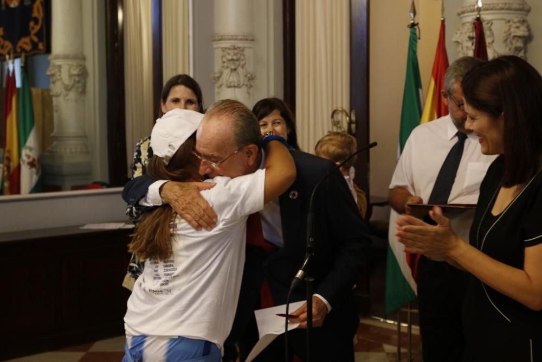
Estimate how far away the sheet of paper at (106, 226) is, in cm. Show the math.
Edges: (80, 227), (134, 225)
Real size ~ 39.8 cm
Apparent size = sqrt((134 - 80)**2 + (227 - 225)**2) = 54 px
Focal length ~ 710 px
Depth = focal length * real size / apparent size = 710 * 39.8 / 54 = 523.3 cm
